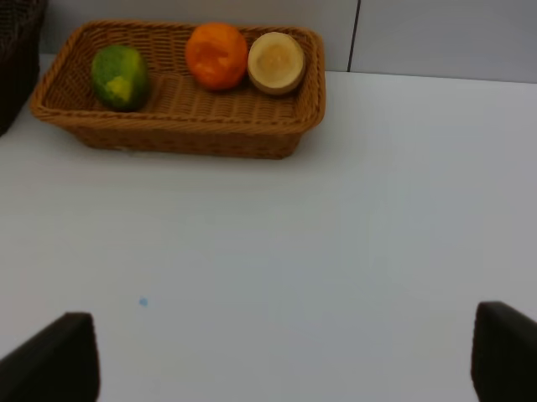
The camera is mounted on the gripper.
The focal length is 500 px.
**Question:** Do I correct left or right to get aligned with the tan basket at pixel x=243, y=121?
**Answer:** Looks like left.

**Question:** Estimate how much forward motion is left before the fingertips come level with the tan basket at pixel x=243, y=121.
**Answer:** Still 383 millimeters.

